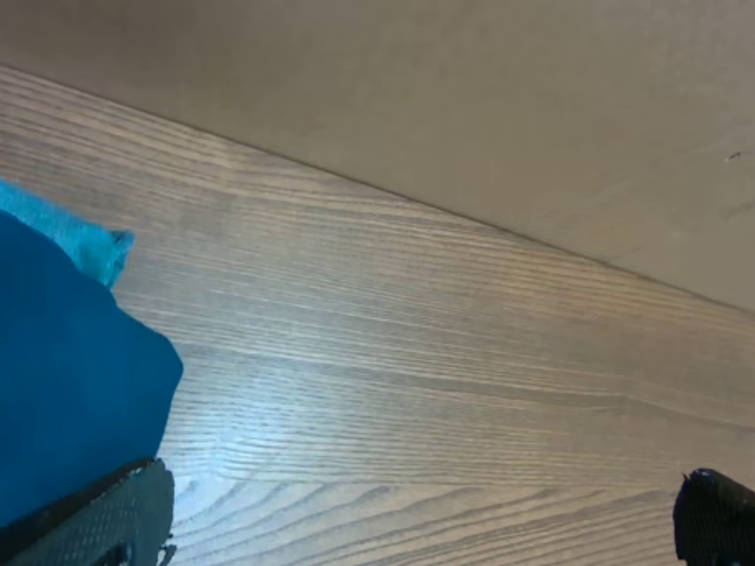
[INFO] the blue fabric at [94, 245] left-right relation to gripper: left
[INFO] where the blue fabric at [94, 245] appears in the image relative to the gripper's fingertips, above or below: above
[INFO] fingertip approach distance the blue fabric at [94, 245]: 20.9 centimeters
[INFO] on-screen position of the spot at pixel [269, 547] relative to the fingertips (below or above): below
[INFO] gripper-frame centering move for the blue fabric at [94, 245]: left by 18.8 centimeters, down by 3.3 centimeters
